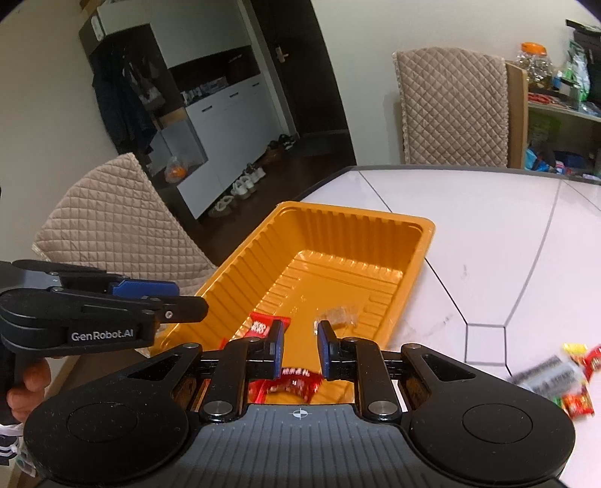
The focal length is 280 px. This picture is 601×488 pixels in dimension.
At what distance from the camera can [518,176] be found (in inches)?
15.45

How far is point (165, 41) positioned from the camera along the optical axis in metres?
1.456

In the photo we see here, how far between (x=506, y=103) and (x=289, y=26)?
246.4 cm

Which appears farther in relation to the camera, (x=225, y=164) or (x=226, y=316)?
(x=225, y=164)

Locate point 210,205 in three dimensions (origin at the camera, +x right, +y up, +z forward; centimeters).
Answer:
(-74.6, 44.7, 222.5)

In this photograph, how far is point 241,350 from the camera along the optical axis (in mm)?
87

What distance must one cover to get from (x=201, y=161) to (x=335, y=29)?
148.4 centimetres

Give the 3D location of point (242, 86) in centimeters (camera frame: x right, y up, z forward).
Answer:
(-55.3, 165.6, 227.8)

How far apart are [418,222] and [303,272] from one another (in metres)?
0.165

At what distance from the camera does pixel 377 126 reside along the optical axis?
1232mm

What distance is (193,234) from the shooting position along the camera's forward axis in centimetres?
212.2

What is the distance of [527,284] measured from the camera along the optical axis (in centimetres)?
25.2

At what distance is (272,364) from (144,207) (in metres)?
0.877

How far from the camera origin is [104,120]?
57.07 inches

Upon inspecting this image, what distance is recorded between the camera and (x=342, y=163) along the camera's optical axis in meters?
2.255

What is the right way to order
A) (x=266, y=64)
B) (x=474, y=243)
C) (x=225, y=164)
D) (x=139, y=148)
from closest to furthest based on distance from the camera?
1. (x=474, y=243)
2. (x=139, y=148)
3. (x=225, y=164)
4. (x=266, y=64)

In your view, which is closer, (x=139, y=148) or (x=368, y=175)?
(x=368, y=175)

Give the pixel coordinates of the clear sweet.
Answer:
(335, 315)
